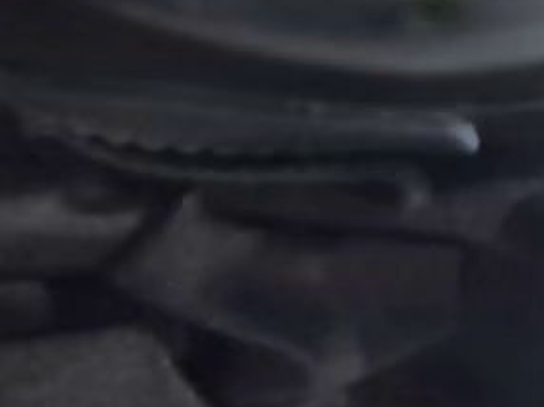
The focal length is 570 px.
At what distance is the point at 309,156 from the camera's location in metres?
0.07

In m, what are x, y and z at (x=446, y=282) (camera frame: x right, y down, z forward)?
(0.023, 0.010, 0.074)

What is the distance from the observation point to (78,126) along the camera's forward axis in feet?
0.24

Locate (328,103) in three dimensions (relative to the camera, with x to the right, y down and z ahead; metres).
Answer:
(0.006, -0.010, 0.063)

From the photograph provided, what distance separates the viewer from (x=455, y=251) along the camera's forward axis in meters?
0.07

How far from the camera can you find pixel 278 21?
2.27 inches

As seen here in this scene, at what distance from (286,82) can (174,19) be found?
0.44 inches

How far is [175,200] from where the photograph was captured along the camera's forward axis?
7.9 cm

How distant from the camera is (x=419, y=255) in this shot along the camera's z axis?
0.242 ft

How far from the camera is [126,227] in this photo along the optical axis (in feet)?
0.26

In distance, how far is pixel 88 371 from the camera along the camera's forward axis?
0.251 ft

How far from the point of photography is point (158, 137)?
0.239 feet

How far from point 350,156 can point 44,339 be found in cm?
4.4

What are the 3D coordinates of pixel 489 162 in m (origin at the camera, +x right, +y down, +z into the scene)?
(0.026, -0.005, 0.067)
